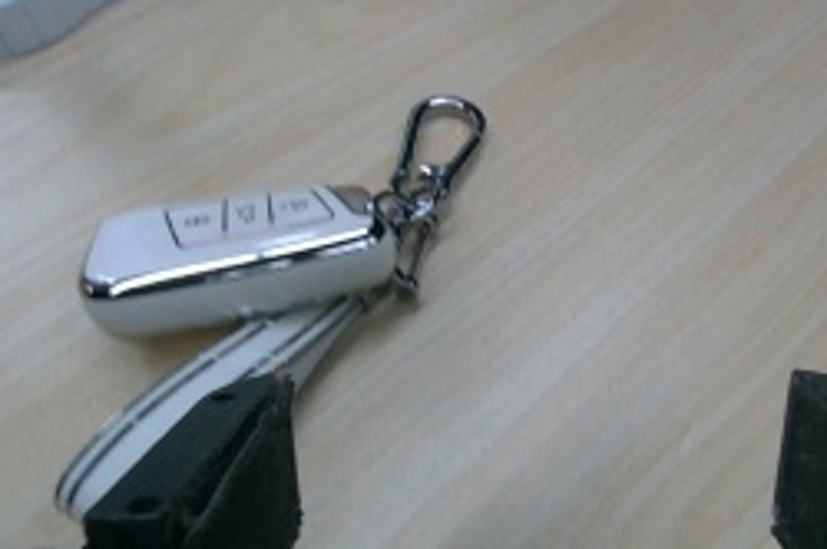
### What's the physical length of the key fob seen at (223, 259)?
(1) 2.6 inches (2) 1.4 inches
1

